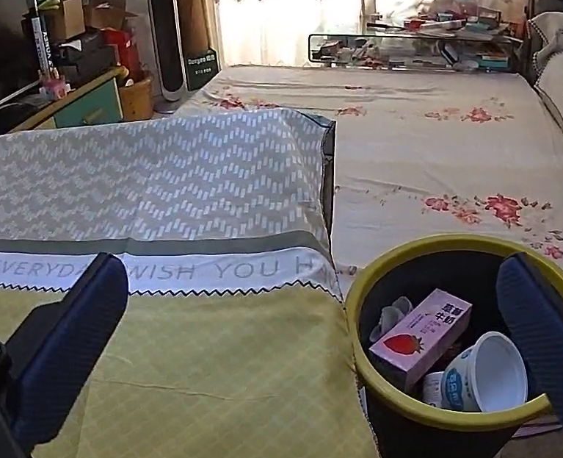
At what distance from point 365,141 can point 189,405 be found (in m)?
1.540

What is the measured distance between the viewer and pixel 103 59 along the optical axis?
7.125ft

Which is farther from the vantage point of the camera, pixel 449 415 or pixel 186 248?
pixel 186 248

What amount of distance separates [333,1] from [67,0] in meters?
1.659

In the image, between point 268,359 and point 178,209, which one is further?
point 178,209

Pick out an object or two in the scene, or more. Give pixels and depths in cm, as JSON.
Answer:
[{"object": "pink strawberry milk carton", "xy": [418, 331], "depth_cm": 43.7}, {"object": "floral-covered platform", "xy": [426, 152], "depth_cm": 159.6}, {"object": "white cup", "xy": [492, 375], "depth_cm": 36.5}]

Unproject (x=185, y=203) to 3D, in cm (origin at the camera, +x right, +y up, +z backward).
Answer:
(-10.6, 2.6, -49.0)

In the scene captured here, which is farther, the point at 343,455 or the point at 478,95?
the point at 478,95

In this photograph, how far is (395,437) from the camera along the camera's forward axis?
1.330ft

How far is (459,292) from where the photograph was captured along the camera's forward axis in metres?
0.480

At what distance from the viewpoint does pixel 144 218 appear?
0.468m

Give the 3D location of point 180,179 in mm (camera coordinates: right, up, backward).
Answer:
(-120, 56, -527)

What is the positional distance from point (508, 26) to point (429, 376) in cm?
260.0

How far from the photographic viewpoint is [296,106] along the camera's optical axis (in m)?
2.058

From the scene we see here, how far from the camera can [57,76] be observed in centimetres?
193.3

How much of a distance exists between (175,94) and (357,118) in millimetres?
1273

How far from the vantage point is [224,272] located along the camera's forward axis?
0.400 metres

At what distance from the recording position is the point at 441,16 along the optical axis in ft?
7.936
